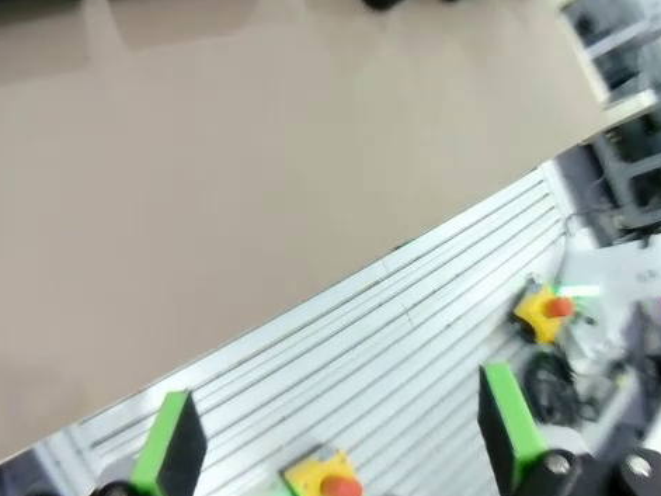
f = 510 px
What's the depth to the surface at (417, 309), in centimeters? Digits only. 76.3
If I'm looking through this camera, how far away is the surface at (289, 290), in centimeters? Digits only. 51.4
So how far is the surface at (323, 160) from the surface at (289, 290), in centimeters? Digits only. 15.1
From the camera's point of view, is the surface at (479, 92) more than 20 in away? Yes.
